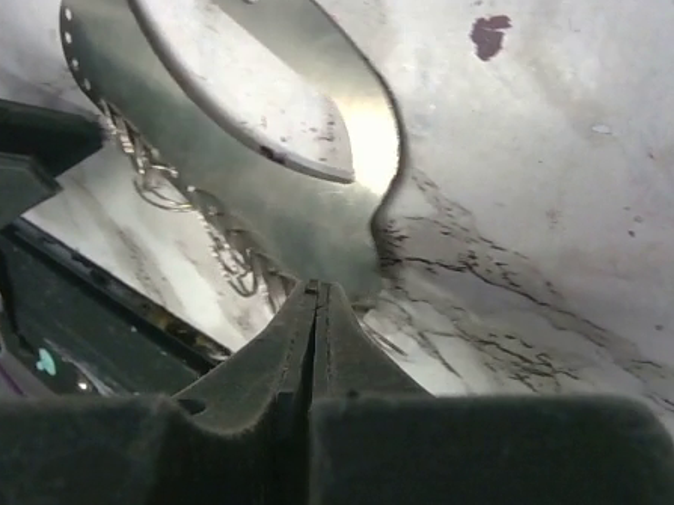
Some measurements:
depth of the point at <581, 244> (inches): 4.9
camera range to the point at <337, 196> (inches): 6.5
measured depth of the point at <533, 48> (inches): 4.5
